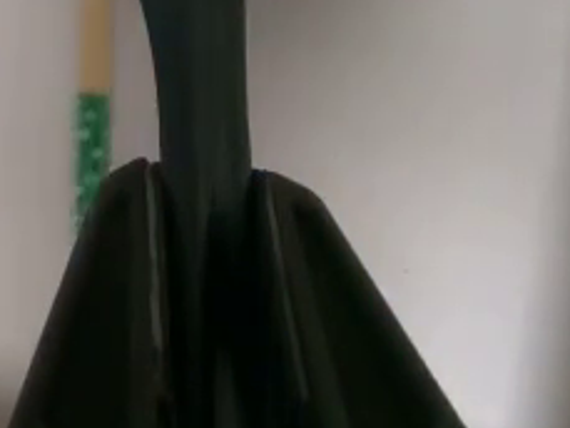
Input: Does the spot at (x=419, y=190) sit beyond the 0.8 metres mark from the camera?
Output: no
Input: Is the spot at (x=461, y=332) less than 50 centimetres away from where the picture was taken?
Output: yes
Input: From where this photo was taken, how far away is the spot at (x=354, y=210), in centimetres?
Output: around 35.4 centimetres
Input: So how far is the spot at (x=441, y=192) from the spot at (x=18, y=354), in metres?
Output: around 0.193 metres
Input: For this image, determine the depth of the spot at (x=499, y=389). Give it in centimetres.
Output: around 34.9 centimetres
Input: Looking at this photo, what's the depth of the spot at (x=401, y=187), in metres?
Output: around 0.355 metres
